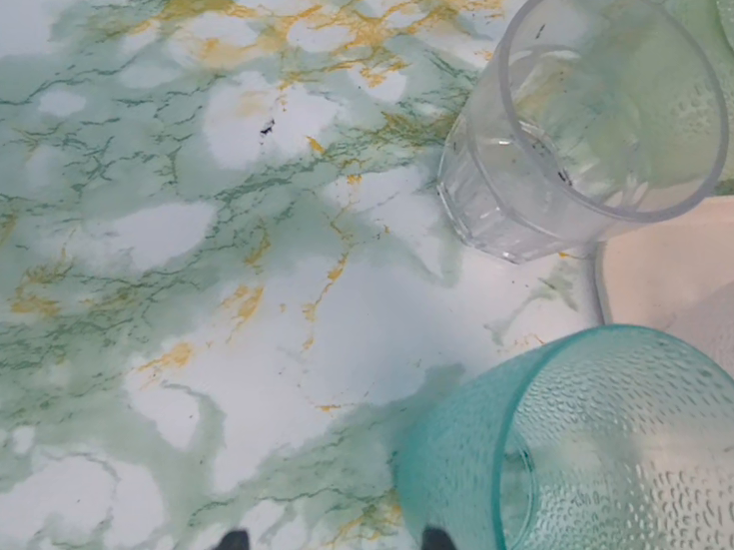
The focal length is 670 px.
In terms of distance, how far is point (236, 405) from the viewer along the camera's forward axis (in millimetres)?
260

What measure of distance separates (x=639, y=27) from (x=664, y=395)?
12.5cm

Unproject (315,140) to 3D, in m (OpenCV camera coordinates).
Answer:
(-0.023, -0.057, 0.291)

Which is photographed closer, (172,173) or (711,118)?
(711,118)

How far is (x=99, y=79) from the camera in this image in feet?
0.890

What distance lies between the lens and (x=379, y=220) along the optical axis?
0.956 feet

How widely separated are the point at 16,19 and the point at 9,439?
15.9cm

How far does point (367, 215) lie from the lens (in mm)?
290

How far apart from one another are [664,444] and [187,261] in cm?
17.6

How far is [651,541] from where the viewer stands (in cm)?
22.0

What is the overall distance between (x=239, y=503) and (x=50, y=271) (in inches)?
4.25

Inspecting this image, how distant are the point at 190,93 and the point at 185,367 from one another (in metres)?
0.108

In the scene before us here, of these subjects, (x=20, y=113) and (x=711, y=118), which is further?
(x=20, y=113)

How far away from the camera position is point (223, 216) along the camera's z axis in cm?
27.4

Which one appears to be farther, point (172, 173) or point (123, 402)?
point (172, 173)

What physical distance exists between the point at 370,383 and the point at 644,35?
0.161 metres

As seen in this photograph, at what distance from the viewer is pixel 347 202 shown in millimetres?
289

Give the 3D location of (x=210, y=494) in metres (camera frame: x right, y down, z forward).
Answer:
(-0.057, 0.072, 0.252)

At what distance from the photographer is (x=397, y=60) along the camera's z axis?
310 mm

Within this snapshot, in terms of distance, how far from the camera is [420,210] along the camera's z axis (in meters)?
0.297

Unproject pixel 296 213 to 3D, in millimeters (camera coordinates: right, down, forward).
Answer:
(-30, -26, 282)
